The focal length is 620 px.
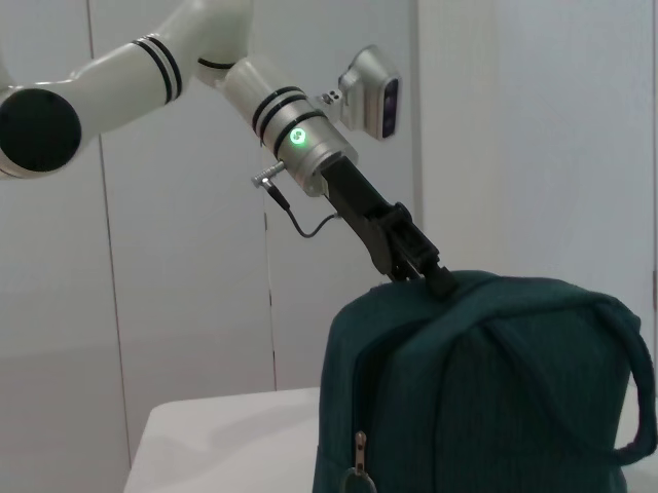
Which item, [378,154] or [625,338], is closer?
[625,338]

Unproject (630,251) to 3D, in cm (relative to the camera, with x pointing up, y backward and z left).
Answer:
(-0.3, -72.3, -34.0)

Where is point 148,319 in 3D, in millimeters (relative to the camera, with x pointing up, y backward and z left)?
(-178, -1556, 466)

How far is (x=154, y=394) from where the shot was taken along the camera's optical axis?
1575mm

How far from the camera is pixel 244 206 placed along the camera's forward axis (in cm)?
151.0

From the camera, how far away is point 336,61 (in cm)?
143.7

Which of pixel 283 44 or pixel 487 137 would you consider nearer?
pixel 487 137

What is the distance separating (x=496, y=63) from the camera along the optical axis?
102.0cm

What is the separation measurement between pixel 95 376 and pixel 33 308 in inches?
8.75

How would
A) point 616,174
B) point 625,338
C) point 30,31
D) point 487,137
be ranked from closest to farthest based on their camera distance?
point 625,338 < point 616,174 < point 487,137 < point 30,31

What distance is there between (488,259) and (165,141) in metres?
0.814

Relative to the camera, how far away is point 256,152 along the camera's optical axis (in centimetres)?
147.5

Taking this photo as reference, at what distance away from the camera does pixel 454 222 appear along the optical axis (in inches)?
48.77

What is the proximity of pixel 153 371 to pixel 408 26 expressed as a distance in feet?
3.402

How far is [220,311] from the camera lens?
1.561m

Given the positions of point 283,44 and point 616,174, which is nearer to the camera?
point 616,174

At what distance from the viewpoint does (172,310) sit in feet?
5.105

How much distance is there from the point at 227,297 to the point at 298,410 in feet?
2.811

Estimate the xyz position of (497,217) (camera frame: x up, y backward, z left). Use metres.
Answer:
(0.053, -1.052, -0.272)

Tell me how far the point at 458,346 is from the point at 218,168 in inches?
46.99

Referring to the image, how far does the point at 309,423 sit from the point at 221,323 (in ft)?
2.973

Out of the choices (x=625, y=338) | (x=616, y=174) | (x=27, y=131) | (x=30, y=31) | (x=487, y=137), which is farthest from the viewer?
(x=30, y=31)

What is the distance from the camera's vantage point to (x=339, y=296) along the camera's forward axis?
155.3cm
